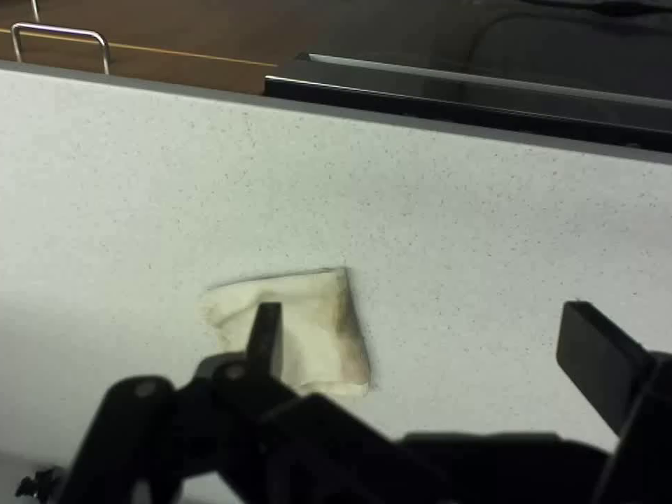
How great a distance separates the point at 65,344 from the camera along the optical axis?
1.973 ft

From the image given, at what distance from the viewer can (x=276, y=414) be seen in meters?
0.093

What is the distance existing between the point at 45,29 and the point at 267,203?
32.3 centimetres

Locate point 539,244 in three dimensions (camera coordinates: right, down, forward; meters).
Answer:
(0.167, -0.006, 0.429)

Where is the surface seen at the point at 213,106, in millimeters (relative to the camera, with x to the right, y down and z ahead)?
(-100, -118, 413)

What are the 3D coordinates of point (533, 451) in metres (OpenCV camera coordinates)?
(0.036, 0.036, 0.094)

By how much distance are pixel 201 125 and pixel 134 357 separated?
309mm

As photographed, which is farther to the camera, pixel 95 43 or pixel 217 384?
pixel 95 43

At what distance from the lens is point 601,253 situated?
0.424m

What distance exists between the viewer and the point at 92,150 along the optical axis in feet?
1.489

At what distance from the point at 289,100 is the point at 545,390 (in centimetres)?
37.2

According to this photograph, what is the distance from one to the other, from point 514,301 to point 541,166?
0.420ft

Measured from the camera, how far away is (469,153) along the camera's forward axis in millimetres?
398

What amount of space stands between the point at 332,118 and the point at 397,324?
0.687 feet

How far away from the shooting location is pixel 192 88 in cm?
42.2

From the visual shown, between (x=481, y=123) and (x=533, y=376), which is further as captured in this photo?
(x=533, y=376)

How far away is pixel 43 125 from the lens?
44.9 cm

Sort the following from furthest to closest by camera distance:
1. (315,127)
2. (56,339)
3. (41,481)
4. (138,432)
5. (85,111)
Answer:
1. (41,481)
2. (56,339)
3. (85,111)
4. (315,127)
5. (138,432)

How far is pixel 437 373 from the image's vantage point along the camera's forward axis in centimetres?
52.4

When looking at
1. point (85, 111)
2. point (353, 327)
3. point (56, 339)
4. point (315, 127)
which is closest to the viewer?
point (315, 127)

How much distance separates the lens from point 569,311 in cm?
15.8

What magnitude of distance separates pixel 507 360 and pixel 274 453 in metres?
0.447
